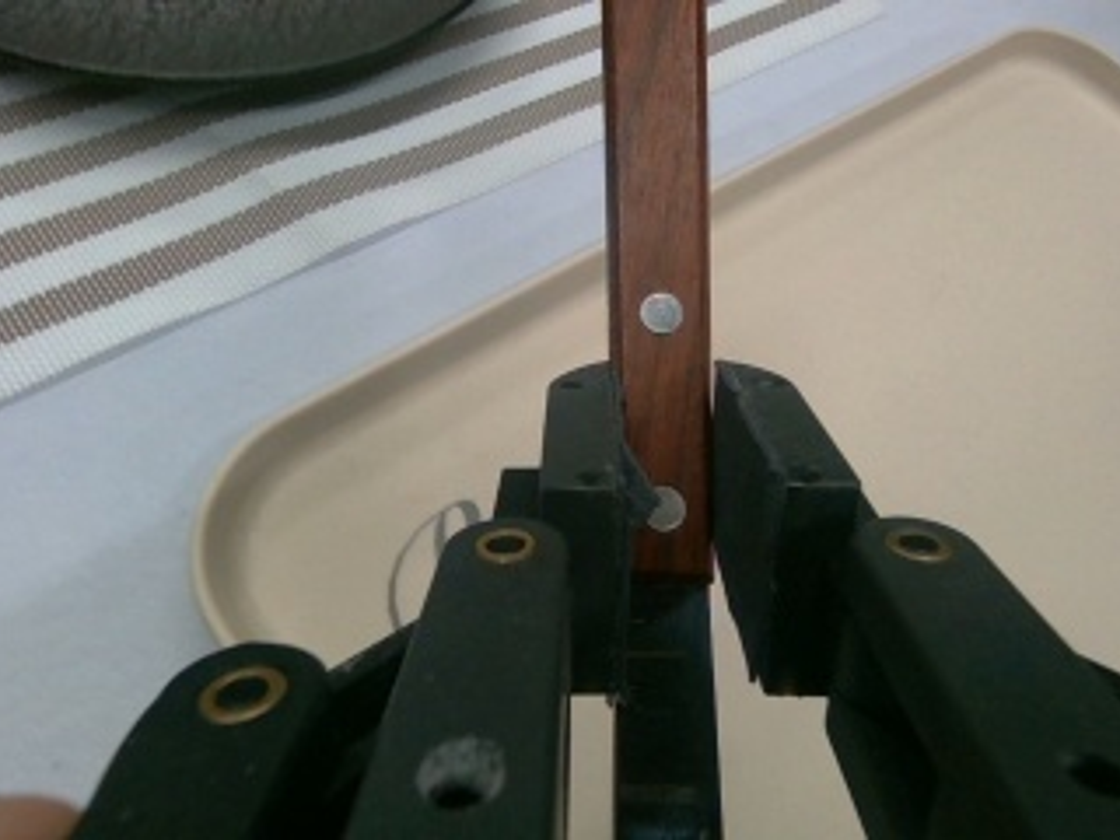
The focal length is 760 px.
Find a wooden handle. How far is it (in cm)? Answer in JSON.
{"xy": [666, 274], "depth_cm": 10.0}
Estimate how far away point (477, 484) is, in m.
0.182
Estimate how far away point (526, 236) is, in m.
0.227
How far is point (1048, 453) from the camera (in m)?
0.221
